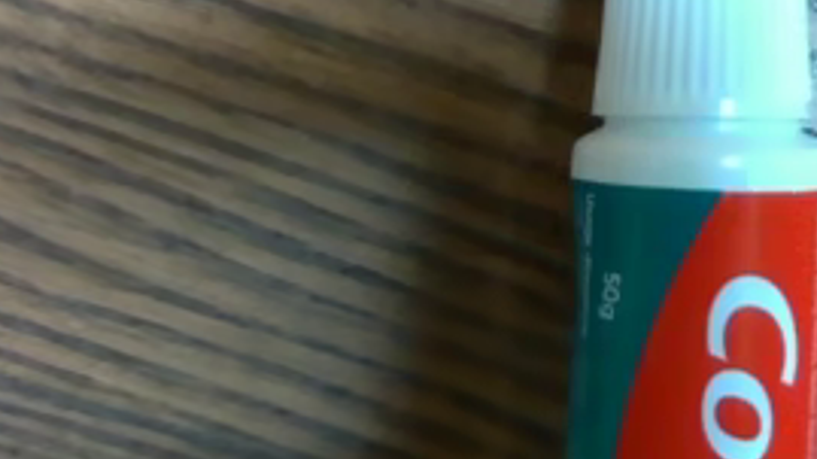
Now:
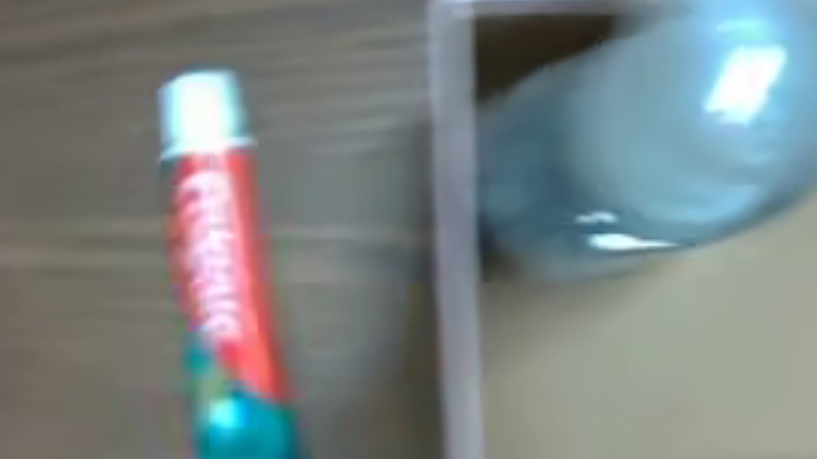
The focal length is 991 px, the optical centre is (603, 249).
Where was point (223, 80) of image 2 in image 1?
out of view
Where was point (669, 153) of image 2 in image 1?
out of view
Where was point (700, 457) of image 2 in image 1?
out of view
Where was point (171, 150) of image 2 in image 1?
out of view
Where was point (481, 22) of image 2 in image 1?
out of view
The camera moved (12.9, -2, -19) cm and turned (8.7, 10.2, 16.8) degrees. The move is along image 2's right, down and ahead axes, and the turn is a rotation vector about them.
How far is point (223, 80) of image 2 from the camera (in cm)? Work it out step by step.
Match in image 1: out of view, so can't triangulate
Depth ≈ 29.7 cm
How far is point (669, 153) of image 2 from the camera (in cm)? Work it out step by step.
Match in image 1: out of view, so can't triangulate
Depth ≈ 18.3 cm
